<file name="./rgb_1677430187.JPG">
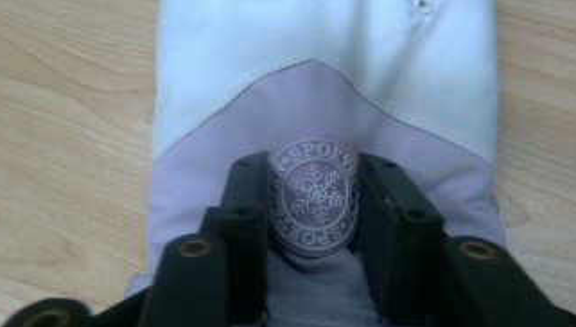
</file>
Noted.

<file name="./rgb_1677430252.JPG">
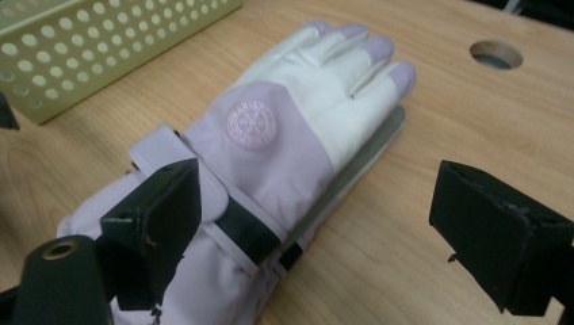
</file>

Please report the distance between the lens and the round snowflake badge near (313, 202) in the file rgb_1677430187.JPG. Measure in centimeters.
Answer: 9.4
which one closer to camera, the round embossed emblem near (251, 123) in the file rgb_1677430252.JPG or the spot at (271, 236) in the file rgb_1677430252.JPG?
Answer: spot at (271, 236) in the file rgb_1677430252.JPG
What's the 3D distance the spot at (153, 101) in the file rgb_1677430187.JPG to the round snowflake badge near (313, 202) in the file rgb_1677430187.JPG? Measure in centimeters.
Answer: 8.5
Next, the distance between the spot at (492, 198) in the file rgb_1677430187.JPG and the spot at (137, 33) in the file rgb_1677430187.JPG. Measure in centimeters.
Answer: 14.6
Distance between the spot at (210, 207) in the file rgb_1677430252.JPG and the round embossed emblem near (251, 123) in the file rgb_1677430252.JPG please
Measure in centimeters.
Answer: 5.1
